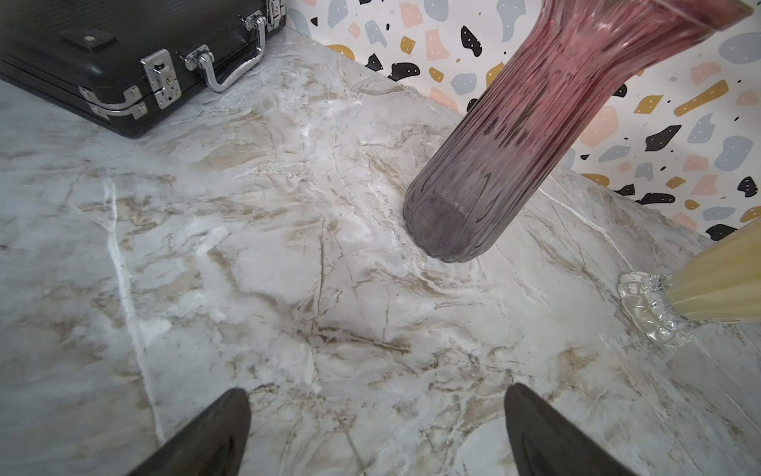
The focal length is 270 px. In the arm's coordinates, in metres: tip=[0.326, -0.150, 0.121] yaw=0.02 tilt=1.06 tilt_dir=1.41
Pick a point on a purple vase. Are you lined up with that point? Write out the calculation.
Purple vase: at (593, 42)
Where the gripper would land, going straight down: (327, 413)
Error right in the picture ≈ 0.093 m
Error up in the picture ≈ 0.147 m
Picture right, in the arm's axes = (cos(yaw), sin(yaw)) = (cos(0.02), sin(0.02)) = (1.000, 0.020)
Picture up, in the arm's axes = (-sin(yaw), cos(yaw)) = (-0.020, 1.000)
Move = error right × picture right + error up × picture up = 0.093 × (1.000, 0.020) + 0.147 × (-0.020, 1.000) = (0.090, 0.149) m
Target = tip + move = (0.326, -0.150) + (0.090, 0.149) = (0.416, -0.001) m
Distance to move = √(0.090² + 0.149²) = 0.174 m
Lined up (within 0.02 m)? 0.174 ≥ 0.02, so no
